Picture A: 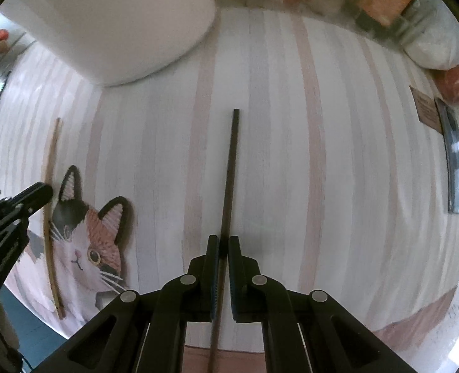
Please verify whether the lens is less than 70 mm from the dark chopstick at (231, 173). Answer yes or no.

no

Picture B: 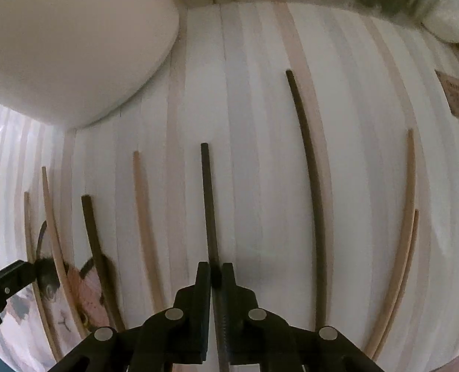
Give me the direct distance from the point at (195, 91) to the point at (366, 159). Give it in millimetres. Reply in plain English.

Measured in 3D, the distance from the point at (195, 91) to the point at (366, 159) is 115 mm.

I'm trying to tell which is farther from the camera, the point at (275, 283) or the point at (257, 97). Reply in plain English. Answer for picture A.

Measured from the camera, the farther of the point at (275, 283) and the point at (257, 97) is the point at (257, 97).

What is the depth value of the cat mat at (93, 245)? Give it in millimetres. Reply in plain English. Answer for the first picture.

From the lens, the cat mat at (93, 245) is about 133 mm away.

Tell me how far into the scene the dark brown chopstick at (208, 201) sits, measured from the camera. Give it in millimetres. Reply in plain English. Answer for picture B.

The distance from the camera to the dark brown chopstick at (208, 201) comes out to 129 mm.

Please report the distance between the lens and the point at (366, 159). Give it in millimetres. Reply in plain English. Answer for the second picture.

The point at (366, 159) lies at roughly 121 mm from the camera.

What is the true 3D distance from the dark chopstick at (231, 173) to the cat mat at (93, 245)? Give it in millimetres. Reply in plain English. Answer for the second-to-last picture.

The Euclidean distance from the dark chopstick at (231, 173) to the cat mat at (93, 245) measures 134 mm.

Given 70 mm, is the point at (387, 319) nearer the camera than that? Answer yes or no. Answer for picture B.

no

